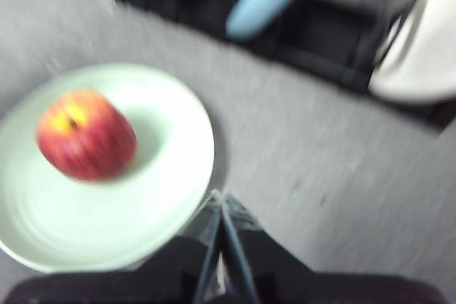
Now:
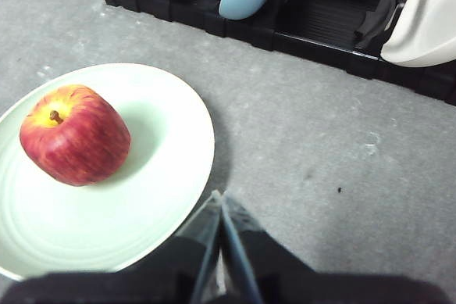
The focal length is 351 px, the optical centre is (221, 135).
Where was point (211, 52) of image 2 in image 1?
[214, 60]
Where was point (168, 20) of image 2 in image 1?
[174, 23]
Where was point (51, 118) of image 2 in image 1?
[69, 123]
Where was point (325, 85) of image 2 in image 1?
[318, 102]
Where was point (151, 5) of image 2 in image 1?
[159, 6]
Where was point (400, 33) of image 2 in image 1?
[389, 60]
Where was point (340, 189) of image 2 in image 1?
[323, 200]
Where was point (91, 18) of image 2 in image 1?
[99, 13]
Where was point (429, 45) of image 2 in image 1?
[412, 81]
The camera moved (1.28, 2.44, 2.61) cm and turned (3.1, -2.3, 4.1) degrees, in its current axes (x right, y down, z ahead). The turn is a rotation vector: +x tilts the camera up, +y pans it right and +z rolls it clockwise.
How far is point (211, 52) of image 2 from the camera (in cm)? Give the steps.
Match in image 1: (214, 60)
Lens distortion: small
With the camera's turn undone = (214, 60) rotated by (-3.1, 2.3, -4.1) degrees = (223, 80)
Shift in y = 80 - 52 = 28 px
Pixels from centre = 80 - 135 = -55 px
Depth = (focal length * move down - pixels from centre * move ahead) / shift = (351 * 2.44 - (-55) * 2.61) / 28 = (856.44 - (-143.55)) / 28 = 999.99 / 28 = 35.7 cm
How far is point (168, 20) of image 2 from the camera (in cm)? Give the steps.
Match in image 1: (174, 23)
Lens distortion: small
With the camera's turn undone = (174, 23) rotated by (-3.1, 2.3, -4.1) degrees = (182, 47)
Shift in y = 47 - 20 = 27 px
Pixels from centre = 47 - 135 = -88 px
Depth = (focal length * move down - pixels from centre * move ahead) / shift = (351 * 2.44 - (-88) * 2.61) / 27 = (856.44 - (-229.68)) / 27 = 1086.12 / 27 = 40.2 cm
